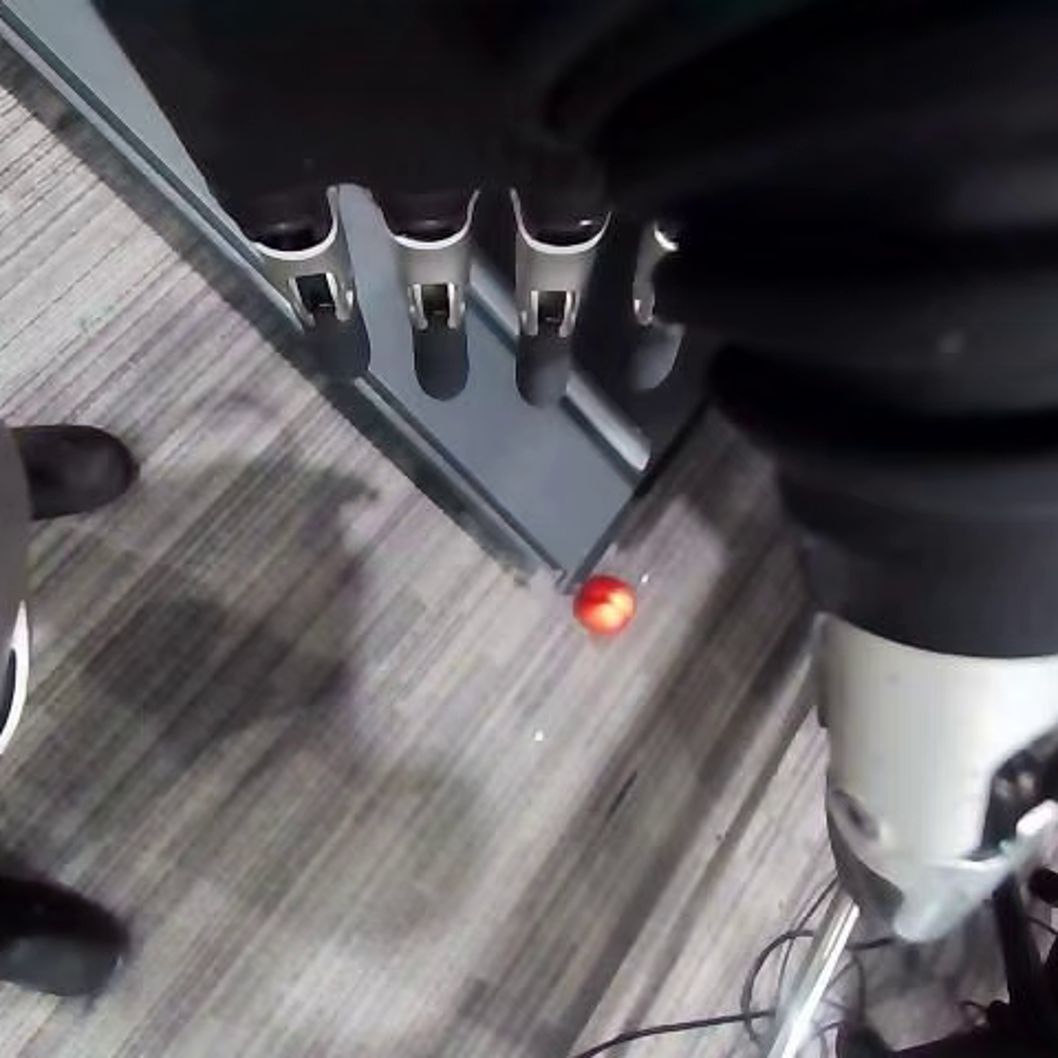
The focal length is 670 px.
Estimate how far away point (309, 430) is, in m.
0.60
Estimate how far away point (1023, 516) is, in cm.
6.4
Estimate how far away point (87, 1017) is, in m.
0.56
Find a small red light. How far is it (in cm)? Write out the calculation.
Location: (607, 605)
Edges: (591, 631), (617, 580)
Size in pixels = sqrt((617 - 591)**2 + (631 - 580)**2) = 57 px
Physical size ~ 6.2 cm
Depth = focal length * physical size / size in pixels = 670 * 6.2 / 57 = 72.9 cm
